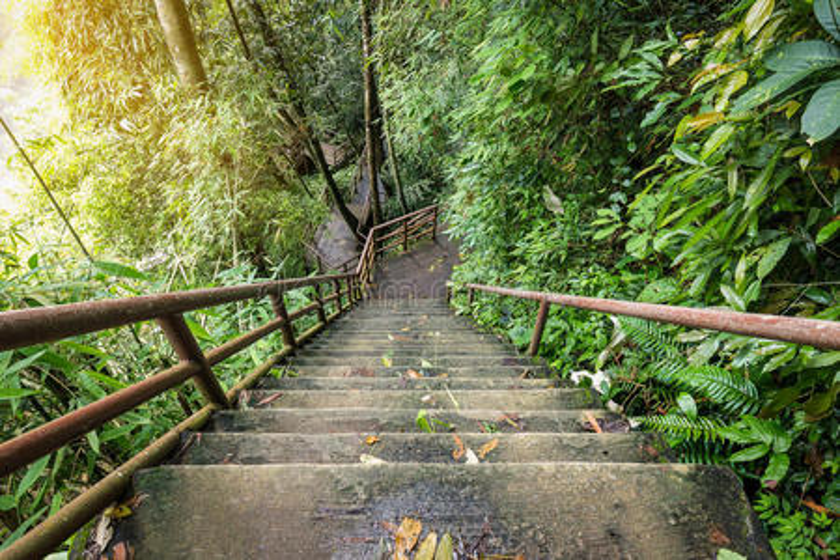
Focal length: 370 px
[request] Which one's nearer, the fern frond seen at (684, 426) or the green leaf seen at (768, 90)?
(A) the fern frond
(B) the green leaf
[reply] B
[request] how long is the stone step seen at (420, 448) actually, not in the image
(A) 246.8 centimeters
(B) 130.9 centimeters
(C) 69.4 centimeters
[reply] B
